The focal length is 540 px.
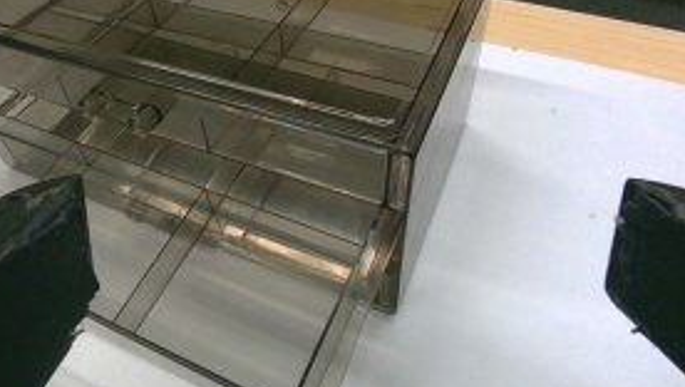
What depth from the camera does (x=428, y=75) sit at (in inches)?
7.41

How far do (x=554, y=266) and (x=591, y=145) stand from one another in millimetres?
86

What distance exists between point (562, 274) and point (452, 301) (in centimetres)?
5.2

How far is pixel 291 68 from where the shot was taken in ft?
0.804

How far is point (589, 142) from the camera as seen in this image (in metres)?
0.306

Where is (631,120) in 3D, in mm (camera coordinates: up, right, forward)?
(42, 163, 316)

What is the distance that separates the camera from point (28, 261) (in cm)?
6.4

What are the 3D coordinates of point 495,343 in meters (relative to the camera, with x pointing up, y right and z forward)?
(-0.062, 0.063, 0.234)

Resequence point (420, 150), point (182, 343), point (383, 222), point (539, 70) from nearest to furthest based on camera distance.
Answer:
1. point (420, 150)
2. point (383, 222)
3. point (182, 343)
4. point (539, 70)

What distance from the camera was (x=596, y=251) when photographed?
262 mm

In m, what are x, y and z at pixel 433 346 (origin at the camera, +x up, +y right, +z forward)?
(-0.063, 0.037, 0.233)

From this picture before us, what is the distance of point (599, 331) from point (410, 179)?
124 mm

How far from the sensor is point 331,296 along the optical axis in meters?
0.247

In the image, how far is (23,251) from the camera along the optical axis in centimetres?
6.4

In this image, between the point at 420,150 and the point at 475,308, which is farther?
the point at 475,308

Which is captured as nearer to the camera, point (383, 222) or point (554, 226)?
point (383, 222)

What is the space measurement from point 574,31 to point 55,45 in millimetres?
356

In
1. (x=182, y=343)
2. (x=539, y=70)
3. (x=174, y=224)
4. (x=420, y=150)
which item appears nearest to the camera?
(x=420, y=150)

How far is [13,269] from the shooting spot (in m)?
0.062

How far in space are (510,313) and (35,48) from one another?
0.742 feet

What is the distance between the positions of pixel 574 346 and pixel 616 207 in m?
0.087

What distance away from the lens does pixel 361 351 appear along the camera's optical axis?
0.232 meters

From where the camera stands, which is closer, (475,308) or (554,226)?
(475,308)
